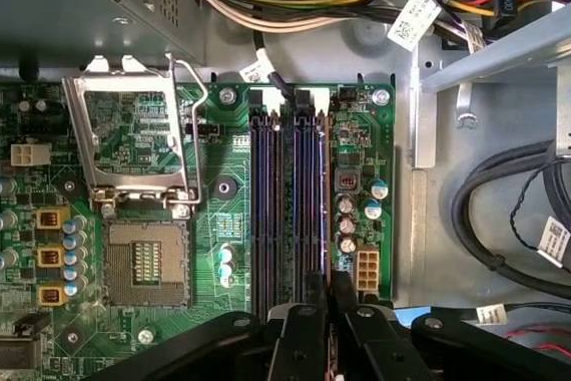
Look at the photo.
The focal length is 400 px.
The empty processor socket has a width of 0.039 m.
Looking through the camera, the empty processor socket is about 0.191 m away.
